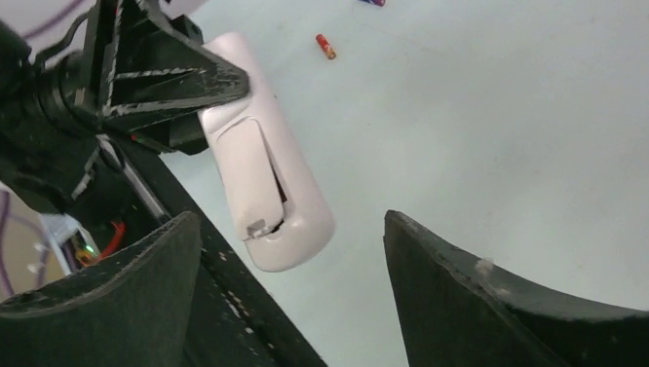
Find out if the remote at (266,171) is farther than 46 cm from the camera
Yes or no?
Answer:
No
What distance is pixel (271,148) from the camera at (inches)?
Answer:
The depth of pixel (271,148) is 8.0 in.
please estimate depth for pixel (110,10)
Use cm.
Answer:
In camera coordinates, pixel (110,10) has a depth of 24.7 cm.
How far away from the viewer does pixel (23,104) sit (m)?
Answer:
Pixel (23,104) appears at a camera distance of 0.263 m.
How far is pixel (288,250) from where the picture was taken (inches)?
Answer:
In this image, the depth of pixel (288,250) is roughly 7.5 in.
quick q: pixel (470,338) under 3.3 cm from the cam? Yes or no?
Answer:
No
